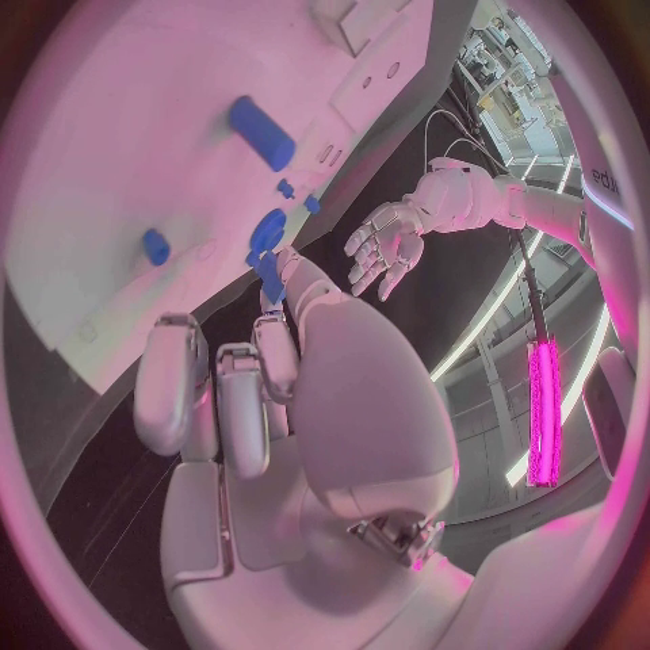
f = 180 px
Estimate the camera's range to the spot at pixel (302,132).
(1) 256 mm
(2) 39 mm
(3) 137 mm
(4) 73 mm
(3) 137 mm
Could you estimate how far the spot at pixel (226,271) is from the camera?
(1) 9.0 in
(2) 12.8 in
(1) 9.0 in
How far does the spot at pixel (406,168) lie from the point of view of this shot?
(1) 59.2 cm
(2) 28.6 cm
(1) 59.2 cm
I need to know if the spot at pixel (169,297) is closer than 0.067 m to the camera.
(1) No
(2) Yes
(1) No
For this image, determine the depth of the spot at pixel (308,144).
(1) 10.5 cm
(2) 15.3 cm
(2) 15.3 cm
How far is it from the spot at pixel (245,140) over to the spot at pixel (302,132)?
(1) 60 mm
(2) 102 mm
(2) 102 mm
